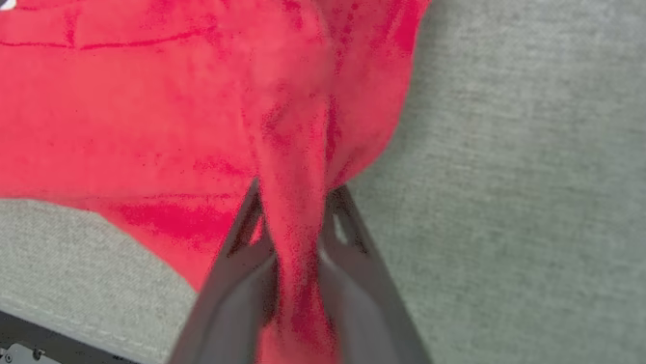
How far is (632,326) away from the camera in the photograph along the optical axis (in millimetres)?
115

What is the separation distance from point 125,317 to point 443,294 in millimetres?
107

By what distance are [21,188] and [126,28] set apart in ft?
0.213

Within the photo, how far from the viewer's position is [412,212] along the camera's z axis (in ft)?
0.401

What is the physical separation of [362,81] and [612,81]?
0.185ft

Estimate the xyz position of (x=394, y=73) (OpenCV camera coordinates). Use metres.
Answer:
(0.017, -0.026, 0.113)

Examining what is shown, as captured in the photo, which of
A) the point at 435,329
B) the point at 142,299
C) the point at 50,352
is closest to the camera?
the point at 435,329

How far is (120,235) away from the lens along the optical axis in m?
0.151

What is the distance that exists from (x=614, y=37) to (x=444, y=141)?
4.4 centimetres

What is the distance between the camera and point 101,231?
0.501 feet

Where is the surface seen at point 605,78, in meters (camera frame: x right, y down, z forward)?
(0.064, -0.024, 0.108)

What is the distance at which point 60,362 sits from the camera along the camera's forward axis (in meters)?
0.381

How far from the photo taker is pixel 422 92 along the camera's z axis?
0.118 meters

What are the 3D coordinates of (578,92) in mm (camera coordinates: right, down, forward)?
(58, -21, 110)

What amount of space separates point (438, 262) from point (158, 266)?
0.285 feet

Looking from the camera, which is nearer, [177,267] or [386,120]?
[386,120]

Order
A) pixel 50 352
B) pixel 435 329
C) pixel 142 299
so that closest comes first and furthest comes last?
pixel 435 329 → pixel 142 299 → pixel 50 352

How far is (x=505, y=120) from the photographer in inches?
4.50

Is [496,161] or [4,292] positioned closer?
[496,161]

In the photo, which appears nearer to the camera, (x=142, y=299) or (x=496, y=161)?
(x=496, y=161)

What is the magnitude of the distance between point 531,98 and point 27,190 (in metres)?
0.151

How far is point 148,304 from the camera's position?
0.156 metres

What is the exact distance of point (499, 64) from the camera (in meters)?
0.113
